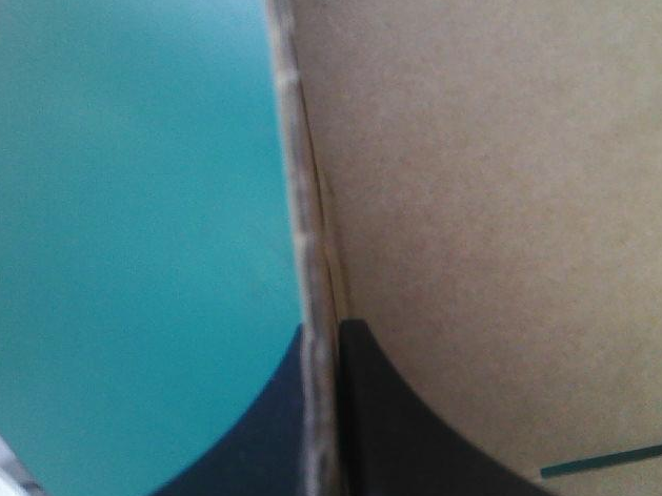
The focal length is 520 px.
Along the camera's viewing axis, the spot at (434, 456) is 68 mm out.
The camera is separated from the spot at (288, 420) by 79 mm.
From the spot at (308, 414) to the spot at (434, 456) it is 21 mm.
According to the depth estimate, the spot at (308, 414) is 80 mm from the camera.
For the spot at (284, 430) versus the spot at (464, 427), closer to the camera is the spot at (284, 430).
